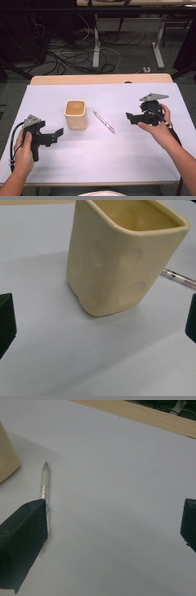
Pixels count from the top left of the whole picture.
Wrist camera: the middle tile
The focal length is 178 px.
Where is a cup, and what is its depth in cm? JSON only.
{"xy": [124, 257], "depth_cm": 13.7}
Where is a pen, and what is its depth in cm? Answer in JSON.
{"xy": [184, 278], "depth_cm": 27.3}
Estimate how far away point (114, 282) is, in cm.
15.8
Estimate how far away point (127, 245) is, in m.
0.128
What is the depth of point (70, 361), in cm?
16.8
